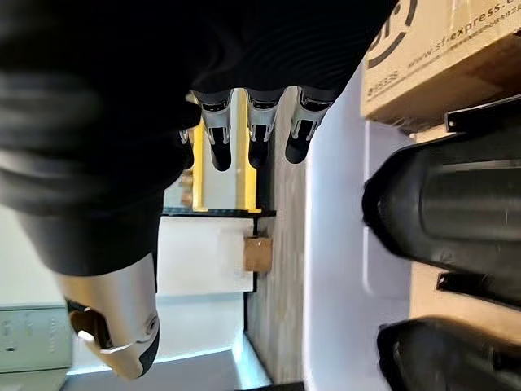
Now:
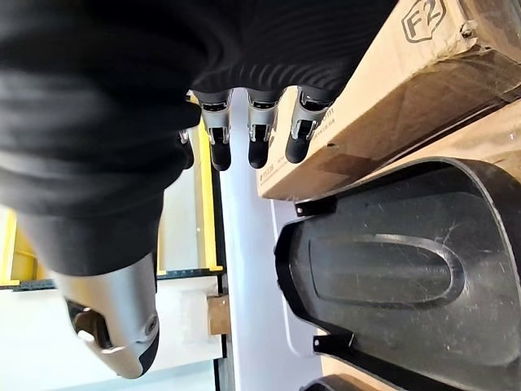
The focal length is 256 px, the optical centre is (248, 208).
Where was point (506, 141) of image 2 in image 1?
out of view
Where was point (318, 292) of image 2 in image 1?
[428, 230]
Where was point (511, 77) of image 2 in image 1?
out of view
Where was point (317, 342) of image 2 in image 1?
[443, 280]
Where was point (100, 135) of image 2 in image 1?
on the gripper
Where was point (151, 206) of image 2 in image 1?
on the gripper
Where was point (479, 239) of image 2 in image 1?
out of view
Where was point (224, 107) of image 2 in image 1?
on the gripper
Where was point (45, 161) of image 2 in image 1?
on the gripper
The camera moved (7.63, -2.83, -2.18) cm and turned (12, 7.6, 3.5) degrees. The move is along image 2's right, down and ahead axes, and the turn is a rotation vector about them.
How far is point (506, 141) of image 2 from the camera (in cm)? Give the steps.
Same point in image 1: out of view, so can't triangulate
Estimated depth ≈ 15.5 cm
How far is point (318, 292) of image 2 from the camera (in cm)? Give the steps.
Same point in image 1: (428, 230)
Lens distortion: small
With the camera's turn undone = (428, 230) rotated by (-12, -7.6, -3.5) degrees = (389, 272)
Parallax in x = 389 - 318 = 71 px
Pixels from centre = 389 - 248 = 141 px
Depth = (focal length × move right - pixels from centre × move ahead) / parallax = (256 × 7.63 - 141 × (-2.18)) / 71 = (1953.28 - (-307.38)) / 71 = 2260.66 / 71 = 31.8 cm
